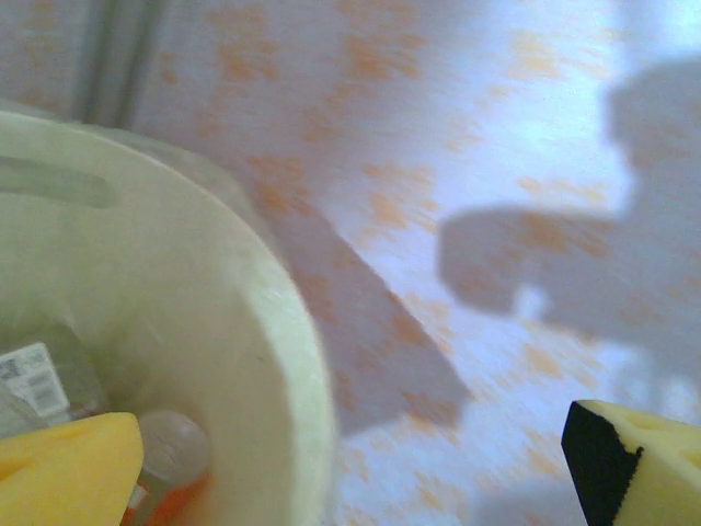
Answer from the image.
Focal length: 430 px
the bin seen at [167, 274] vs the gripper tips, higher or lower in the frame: Higher.
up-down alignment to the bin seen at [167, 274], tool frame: Down: 6 cm.
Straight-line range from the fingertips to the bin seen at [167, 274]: 23 cm.
